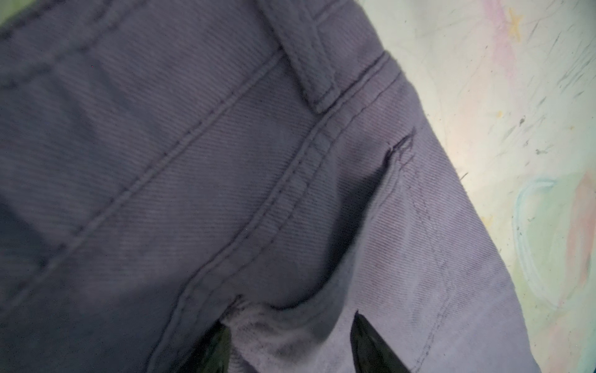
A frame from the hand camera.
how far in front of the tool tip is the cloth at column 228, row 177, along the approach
The cloth at column 228, row 177 is 0.011 m ahead.
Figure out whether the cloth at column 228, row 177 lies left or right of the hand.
Pretty sure it's left.
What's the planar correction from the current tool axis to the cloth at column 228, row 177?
Go 0.025 m left and 0.058 m up.
